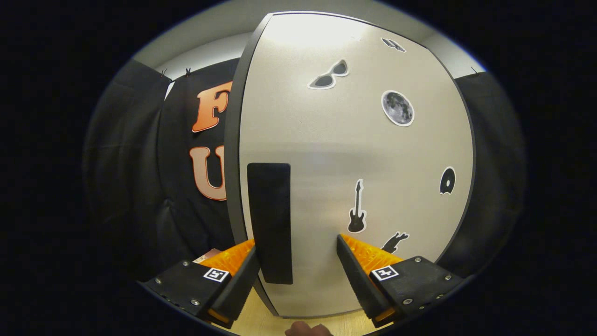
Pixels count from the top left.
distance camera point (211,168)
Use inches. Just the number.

24.5

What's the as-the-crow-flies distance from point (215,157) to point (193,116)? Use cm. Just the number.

33.3

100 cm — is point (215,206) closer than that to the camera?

Yes.

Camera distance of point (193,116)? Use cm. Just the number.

61.1

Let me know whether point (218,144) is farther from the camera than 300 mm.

Yes.

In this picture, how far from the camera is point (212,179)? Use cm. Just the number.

62.8

